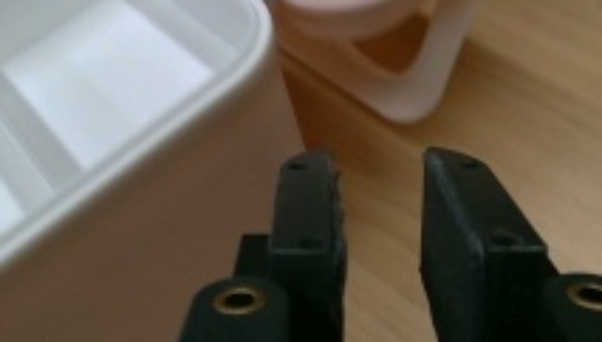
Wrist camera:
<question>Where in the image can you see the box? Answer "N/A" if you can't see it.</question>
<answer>(154, 227)</answer>
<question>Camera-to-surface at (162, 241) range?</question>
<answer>About 182 mm</answer>
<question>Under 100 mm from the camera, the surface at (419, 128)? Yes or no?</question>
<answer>No</answer>
